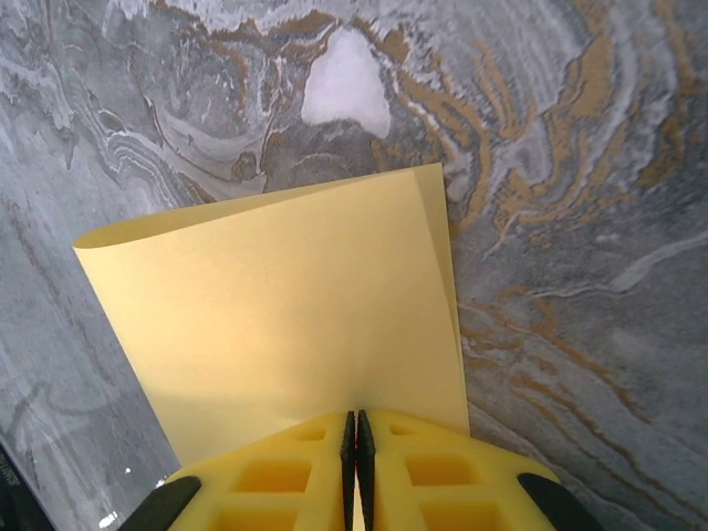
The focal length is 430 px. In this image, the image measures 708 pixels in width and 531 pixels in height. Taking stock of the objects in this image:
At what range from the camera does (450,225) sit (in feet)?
0.24

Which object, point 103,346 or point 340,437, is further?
point 103,346

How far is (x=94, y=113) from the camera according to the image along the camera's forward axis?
14.1 cm

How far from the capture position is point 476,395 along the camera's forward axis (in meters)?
0.08

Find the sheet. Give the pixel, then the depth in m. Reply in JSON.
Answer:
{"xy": [288, 315], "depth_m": 0.092}

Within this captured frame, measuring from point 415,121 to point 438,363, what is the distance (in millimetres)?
43

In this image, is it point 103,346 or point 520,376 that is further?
point 103,346

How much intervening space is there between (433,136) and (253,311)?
0.05 metres

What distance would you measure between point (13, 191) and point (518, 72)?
0.24 metres

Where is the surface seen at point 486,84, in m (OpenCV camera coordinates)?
(0.020, -0.027, 0.065)

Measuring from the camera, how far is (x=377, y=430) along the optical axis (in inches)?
3.07

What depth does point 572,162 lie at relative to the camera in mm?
60

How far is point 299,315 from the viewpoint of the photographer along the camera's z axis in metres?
0.09

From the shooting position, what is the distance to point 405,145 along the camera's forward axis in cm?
7.5

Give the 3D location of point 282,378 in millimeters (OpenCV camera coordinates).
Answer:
(-17, 26, 99)

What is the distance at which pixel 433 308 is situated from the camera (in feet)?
0.25
